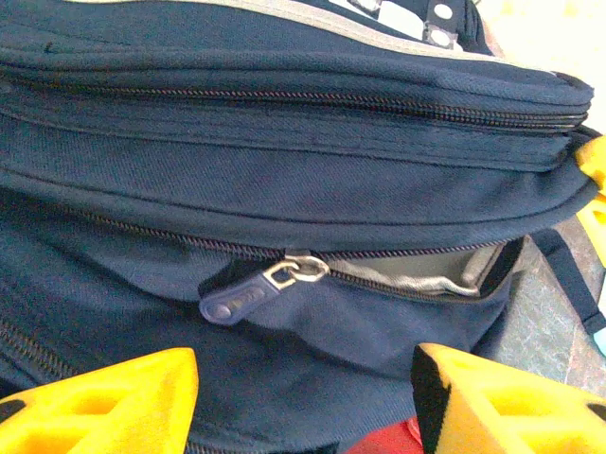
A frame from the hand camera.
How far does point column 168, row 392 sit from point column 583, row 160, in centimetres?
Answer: Approximately 14 cm.
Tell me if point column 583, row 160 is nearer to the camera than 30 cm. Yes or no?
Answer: Yes.
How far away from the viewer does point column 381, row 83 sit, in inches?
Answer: Approximately 4 in.
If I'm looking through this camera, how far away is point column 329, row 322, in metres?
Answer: Approximately 0.13 m.
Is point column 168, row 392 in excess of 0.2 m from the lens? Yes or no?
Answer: No.
